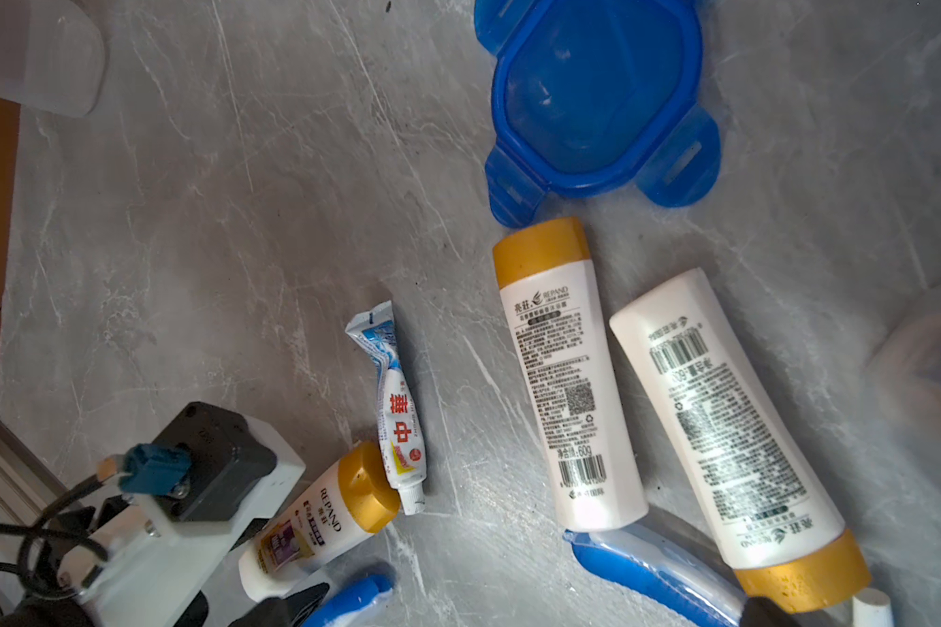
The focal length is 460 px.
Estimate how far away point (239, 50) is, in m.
0.271
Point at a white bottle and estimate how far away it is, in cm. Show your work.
Position in the image: (543, 256)
Opposite edges: (528, 387), (612, 368)
Span in pixels = sqrt((612 - 528)**2 + (387 - 368)**2) = 86 px
Actual span ~ 3.5 cm
Distance = focal length * actual span / span in pixels = 460 * 3.5 / 86 = 18.7 cm
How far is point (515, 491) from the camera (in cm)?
22.6
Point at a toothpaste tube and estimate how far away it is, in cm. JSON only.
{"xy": [371, 327], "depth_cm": 22.9}
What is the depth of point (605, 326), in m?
0.202
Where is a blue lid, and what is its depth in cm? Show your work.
Position in the image: (593, 40)
Opposite edges: (492, 99), (698, 84)
Span in pixels = sqrt((698 - 492)**2 + (99 - 84)**2) = 207 px
Actual span ~ 8.4 cm
Distance = focal length * actual span / span in pixels = 460 * 8.4 / 207 = 18.7 cm
